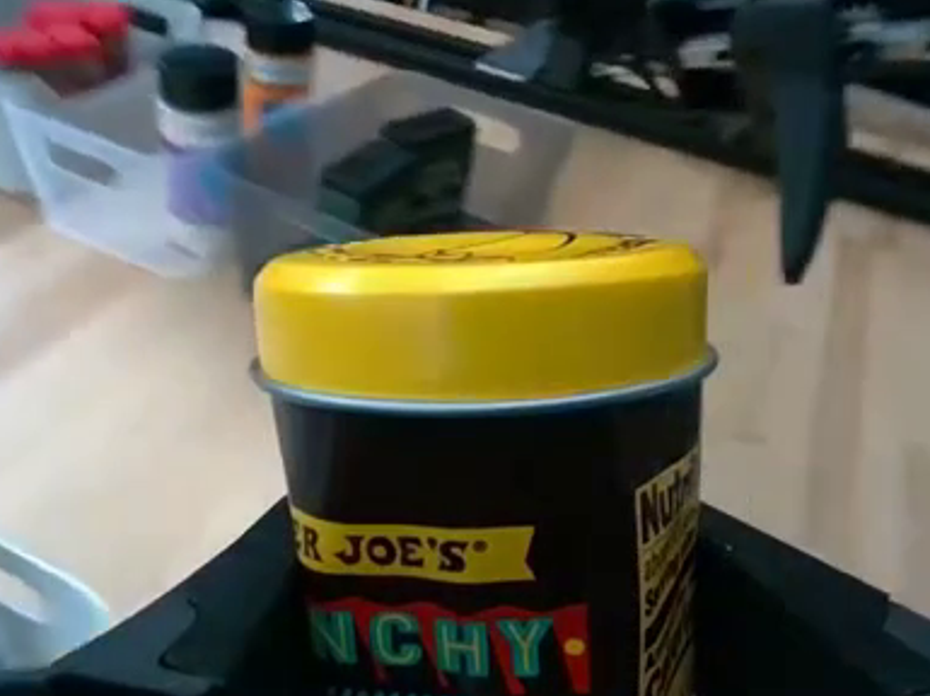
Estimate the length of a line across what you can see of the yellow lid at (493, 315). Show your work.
Actual size ≈ 4.4 cm
Endpoints: (254, 315), (706, 315)
Size in the image = 706 − 254 = 452 px
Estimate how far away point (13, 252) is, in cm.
46.0
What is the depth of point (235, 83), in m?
0.430
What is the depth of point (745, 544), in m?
0.086
